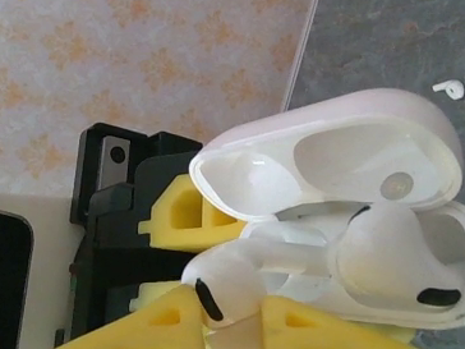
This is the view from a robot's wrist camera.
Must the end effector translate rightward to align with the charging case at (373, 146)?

Yes.

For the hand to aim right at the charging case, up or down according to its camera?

Up.

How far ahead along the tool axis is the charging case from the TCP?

Around 0.6 cm.

